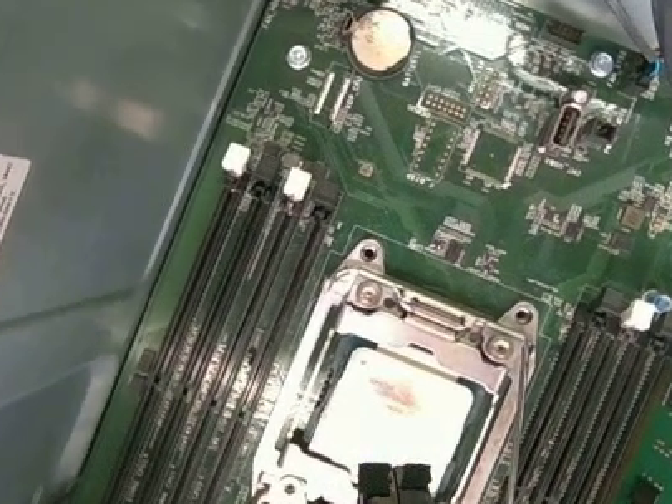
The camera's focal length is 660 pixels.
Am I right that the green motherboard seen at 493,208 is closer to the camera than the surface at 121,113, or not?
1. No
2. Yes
1
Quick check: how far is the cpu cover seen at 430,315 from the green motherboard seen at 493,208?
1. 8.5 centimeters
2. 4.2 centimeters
2
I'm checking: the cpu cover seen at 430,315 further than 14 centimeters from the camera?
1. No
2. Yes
2
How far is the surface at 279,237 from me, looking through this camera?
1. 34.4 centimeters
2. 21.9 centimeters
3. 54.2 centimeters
2
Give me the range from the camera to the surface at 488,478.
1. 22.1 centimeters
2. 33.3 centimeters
1
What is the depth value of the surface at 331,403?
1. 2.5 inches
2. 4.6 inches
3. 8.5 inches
3
